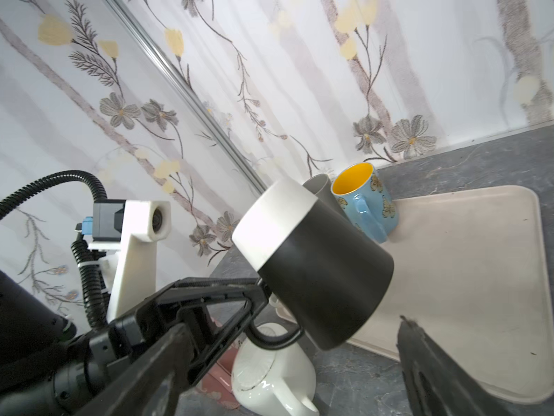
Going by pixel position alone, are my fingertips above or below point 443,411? Above
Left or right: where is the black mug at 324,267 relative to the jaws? Right
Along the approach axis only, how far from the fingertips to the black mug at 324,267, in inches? 2 inches
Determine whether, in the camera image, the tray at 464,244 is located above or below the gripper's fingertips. Above
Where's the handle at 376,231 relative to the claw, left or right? Right
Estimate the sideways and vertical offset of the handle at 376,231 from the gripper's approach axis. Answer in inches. Right: 5 inches, down: 5 inches
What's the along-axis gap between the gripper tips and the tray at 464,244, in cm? 21 centimetres
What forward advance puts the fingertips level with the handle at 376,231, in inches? 10 inches
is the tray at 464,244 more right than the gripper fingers Yes
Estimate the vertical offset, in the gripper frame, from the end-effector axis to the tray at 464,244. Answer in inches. Down: 5 inches
